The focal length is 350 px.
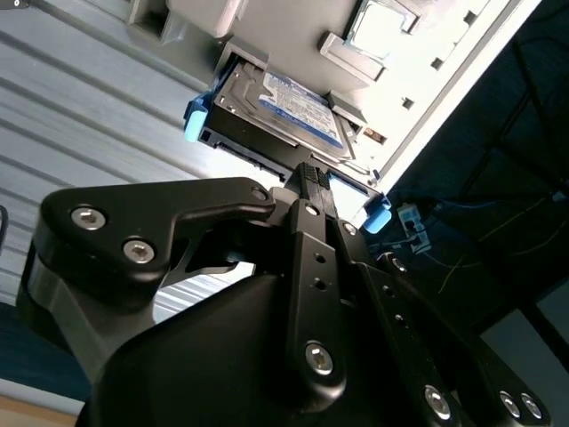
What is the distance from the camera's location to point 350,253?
0.113 meters

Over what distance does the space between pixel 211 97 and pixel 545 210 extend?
1.532 meters

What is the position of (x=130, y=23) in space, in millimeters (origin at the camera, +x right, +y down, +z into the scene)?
(-109, -133, 247)

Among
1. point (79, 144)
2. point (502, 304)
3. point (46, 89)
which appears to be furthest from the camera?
point (502, 304)

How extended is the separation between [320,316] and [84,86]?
0.331 m

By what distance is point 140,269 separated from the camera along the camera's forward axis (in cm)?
6.9

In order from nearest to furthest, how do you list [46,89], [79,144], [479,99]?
[46,89] < [79,144] < [479,99]

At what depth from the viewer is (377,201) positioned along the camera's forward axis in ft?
0.634

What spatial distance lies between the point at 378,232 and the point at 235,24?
1189 mm

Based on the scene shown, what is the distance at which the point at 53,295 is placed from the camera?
0.075 metres

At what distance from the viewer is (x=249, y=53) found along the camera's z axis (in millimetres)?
260

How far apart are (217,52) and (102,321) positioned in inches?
10.82

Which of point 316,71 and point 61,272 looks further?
point 316,71

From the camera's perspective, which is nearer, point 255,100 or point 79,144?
point 255,100

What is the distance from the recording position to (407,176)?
123.4cm

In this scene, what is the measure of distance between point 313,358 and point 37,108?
14.53 inches

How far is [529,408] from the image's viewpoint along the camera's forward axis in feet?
0.268

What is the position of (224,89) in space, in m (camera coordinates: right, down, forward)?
(-0.031, -0.065, 0.186)

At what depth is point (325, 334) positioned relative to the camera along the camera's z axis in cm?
7.1

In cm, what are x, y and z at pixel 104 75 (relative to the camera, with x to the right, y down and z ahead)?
(-15.8, -12.1, 30.8)

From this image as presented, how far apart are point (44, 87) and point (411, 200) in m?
1.189

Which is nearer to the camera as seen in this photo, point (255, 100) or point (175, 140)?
point (255, 100)

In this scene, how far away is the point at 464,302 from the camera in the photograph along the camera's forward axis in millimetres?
1573
